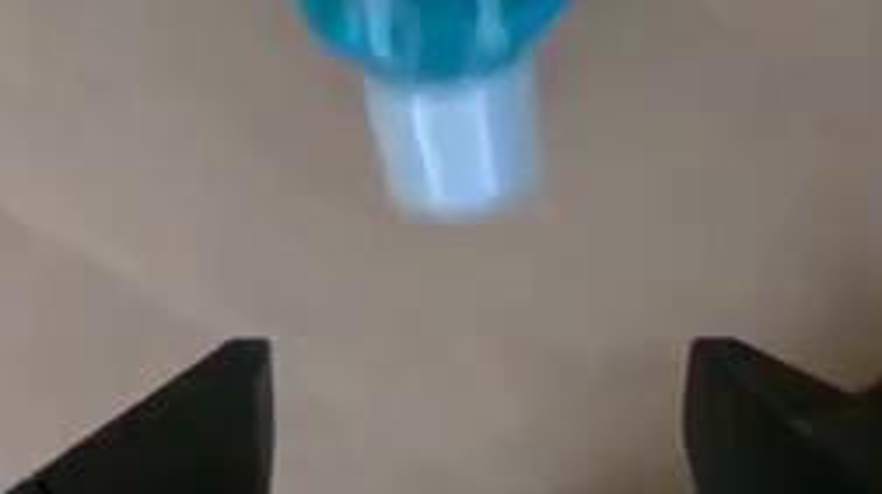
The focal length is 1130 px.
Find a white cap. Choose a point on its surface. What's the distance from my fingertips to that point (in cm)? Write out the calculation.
Where the fingertips would meet: pixel (478, 379), depth ≈ 10.9 cm
White cap: pixel (453, 127), depth ≈ 16.8 cm
Ahead = object depth − fingertip depth = 16.8 − 10.9 = 5.9 cm
Right of the fingertips ≈ 0.2 cm
Down from the fingertips ≈ -2.7 cm
Straight-line distance = √(ahead² + right² + down²) = √(5.9² + 0.2² + (-2.7)²) = 6.5 cm
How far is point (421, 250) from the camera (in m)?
0.19
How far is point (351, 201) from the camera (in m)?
0.18
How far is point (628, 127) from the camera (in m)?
0.17
